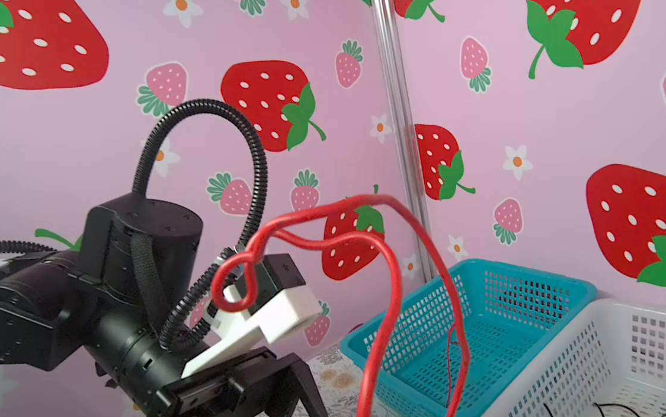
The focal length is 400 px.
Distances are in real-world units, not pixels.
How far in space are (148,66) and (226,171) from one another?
0.669 ft

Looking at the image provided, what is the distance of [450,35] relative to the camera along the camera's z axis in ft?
2.534

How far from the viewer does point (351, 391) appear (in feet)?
2.258

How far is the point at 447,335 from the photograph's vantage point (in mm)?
744

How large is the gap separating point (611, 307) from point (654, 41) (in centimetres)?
34.2

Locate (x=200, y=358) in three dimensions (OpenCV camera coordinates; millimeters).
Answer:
(-84, 90, 259)

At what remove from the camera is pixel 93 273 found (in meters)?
0.285

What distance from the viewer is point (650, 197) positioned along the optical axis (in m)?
0.545

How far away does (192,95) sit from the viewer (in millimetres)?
728

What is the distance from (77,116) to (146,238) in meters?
0.504

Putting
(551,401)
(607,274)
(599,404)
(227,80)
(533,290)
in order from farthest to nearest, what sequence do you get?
1. (227,80)
2. (533,290)
3. (607,274)
4. (599,404)
5. (551,401)

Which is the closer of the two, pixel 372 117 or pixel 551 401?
pixel 551 401

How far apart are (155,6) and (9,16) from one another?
196 mm

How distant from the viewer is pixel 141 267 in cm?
26.0

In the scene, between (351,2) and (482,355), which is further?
(351,2)

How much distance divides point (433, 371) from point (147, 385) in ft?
1.729

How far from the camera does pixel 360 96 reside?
89.1 cm

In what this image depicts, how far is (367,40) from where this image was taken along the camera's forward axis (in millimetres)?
887

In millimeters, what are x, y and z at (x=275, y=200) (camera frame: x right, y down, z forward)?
(-114, -15, 817)

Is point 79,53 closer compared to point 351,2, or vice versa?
point 79,53

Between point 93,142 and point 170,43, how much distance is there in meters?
0.200

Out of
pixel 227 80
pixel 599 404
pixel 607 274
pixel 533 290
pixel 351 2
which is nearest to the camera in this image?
pixel 599 404

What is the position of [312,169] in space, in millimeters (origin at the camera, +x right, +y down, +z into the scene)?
(-40, -75, 851)
